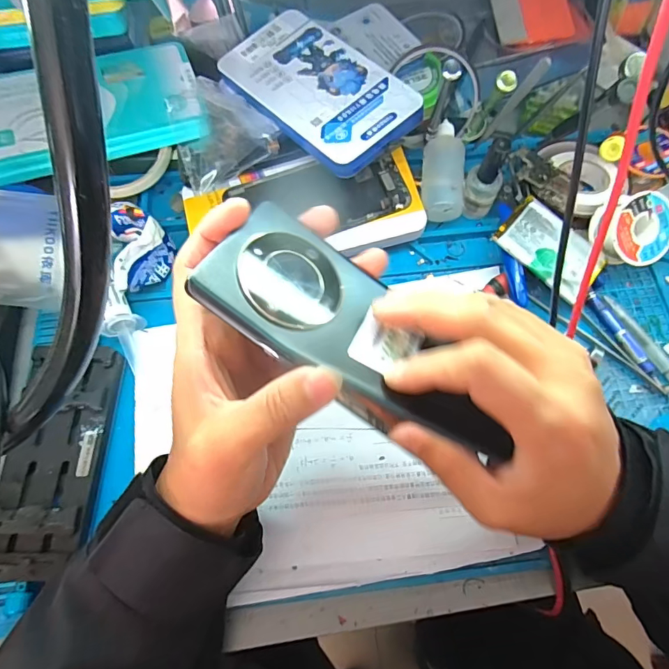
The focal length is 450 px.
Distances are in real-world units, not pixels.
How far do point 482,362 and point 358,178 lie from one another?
0.247m

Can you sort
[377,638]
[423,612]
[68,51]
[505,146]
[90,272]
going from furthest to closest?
[377,638], [505,146], [423,612], [90,272], [68,51]

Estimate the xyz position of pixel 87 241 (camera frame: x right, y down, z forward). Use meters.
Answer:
(-0.092, -0.035, 0.176)

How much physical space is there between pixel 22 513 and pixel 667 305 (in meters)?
0.488

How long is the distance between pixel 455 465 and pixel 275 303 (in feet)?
0.355

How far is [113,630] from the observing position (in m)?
0.212

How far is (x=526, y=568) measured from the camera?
285 mm

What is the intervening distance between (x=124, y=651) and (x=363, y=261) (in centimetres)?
22.2

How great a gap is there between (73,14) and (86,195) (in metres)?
0.053

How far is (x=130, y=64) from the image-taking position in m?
0.415

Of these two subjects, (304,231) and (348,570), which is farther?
(348,570)

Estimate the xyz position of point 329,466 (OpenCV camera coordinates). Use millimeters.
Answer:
(-3, 93, 316)

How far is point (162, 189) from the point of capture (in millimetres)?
419

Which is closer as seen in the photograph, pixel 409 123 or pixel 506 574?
pixel 506 574

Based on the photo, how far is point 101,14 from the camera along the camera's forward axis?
0.386 m

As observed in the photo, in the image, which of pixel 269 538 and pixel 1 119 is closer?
pixel 269 538

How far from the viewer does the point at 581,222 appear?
36.4 cm

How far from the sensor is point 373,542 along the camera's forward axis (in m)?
0.296

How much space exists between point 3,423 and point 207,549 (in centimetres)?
12.0

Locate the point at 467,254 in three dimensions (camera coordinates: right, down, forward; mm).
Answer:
(113, -67, 378)

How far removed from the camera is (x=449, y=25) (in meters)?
0.464

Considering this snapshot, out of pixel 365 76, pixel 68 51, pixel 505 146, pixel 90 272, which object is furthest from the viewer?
pixel 365 76

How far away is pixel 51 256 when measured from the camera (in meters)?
0.359
